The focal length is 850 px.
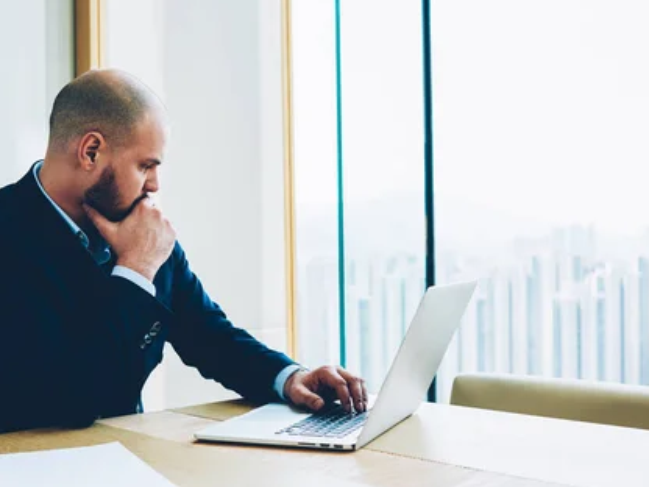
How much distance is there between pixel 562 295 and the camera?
3.01 m

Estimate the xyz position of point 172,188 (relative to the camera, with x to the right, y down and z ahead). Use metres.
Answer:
(-0.59, -0.22, 3.31)

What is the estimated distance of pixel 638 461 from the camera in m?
1.29

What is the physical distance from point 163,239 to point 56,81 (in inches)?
62.2

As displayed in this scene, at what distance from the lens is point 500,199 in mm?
3176

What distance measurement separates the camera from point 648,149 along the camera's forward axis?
2.82m

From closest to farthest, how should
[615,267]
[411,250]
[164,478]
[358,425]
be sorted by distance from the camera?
[164,478], [358,425], [615,267], [411,250]

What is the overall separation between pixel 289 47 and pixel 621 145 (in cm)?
150

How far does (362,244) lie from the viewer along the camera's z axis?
3621 mm

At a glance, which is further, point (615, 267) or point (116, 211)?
point (615, 267)

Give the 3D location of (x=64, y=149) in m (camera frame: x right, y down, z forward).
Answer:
(-0.59, -0.21, 1.91)

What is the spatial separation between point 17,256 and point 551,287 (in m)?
1.97

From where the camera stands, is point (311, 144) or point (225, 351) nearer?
point (225, 351)

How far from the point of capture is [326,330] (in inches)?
147

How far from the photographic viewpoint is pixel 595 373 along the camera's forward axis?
294cm

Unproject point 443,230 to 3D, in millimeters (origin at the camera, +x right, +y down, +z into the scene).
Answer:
(468, -52, 3345)

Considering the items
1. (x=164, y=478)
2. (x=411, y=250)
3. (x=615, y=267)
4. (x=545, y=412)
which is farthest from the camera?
(x=411, y=250)

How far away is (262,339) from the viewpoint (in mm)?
3554

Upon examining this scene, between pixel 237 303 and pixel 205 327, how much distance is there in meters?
1.47

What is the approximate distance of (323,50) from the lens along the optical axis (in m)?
3.75

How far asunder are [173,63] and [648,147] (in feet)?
5.82

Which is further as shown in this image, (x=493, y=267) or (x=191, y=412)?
(x=493, y=267)

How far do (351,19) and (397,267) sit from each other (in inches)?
42.9
